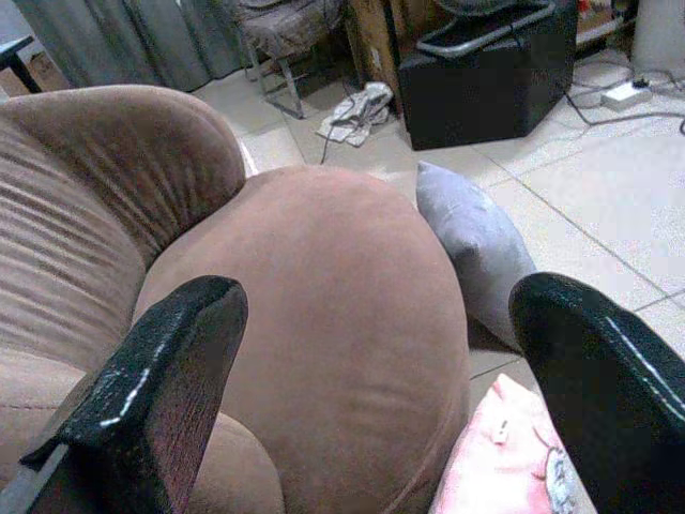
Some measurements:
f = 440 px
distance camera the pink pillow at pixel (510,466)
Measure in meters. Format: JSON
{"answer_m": 0.437}
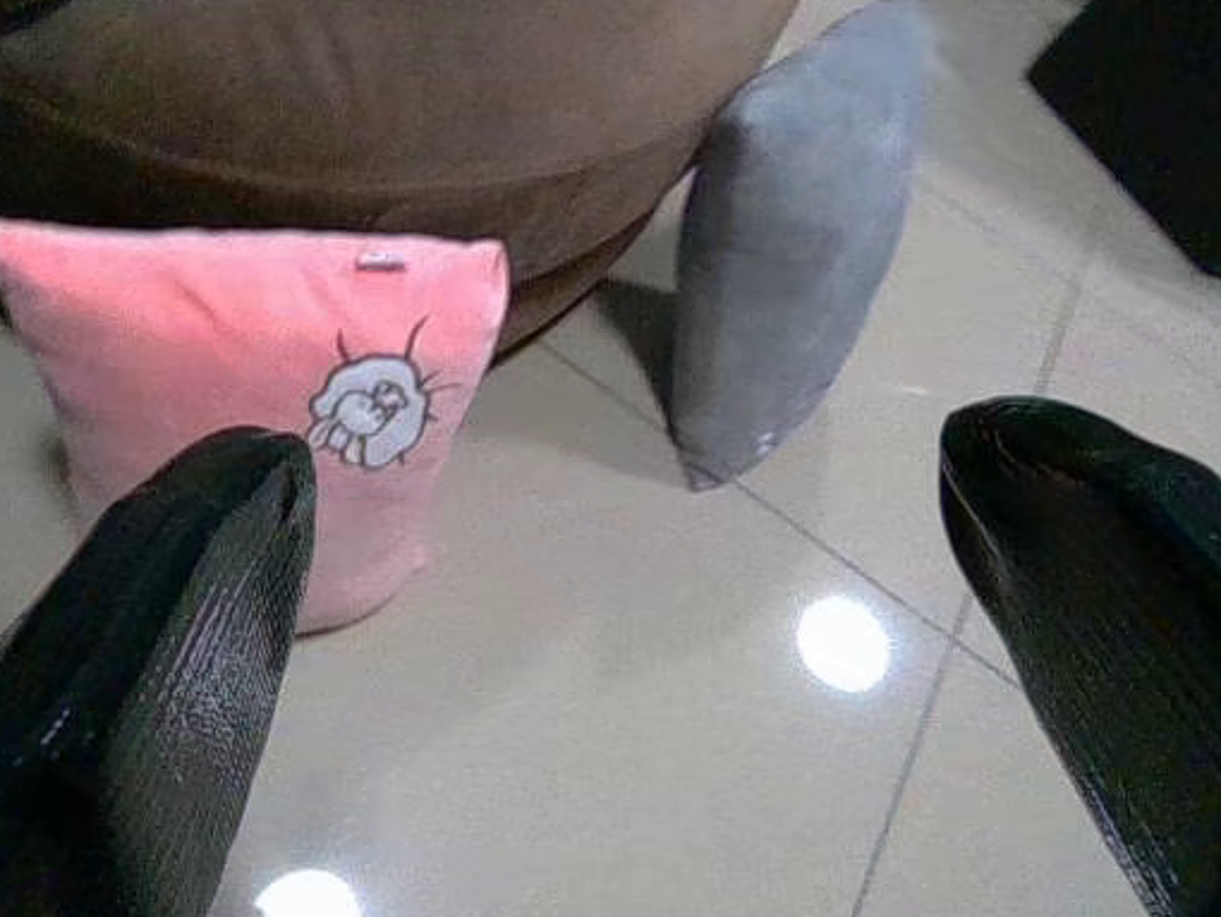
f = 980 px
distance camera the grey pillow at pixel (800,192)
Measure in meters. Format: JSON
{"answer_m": 0.690}
